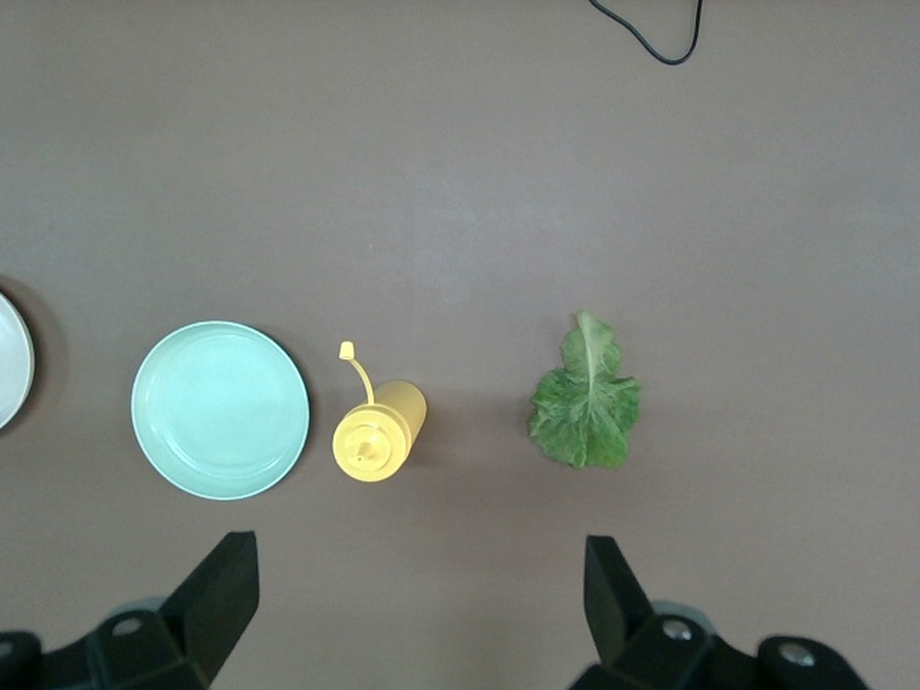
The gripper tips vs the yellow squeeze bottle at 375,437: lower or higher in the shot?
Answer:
lower
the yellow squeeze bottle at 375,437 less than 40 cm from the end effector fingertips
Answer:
yep
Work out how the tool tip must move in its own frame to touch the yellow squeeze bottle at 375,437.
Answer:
left 5.7 cm, down 4.6 cm, forward 28.1 cm
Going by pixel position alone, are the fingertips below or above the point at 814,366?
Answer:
below
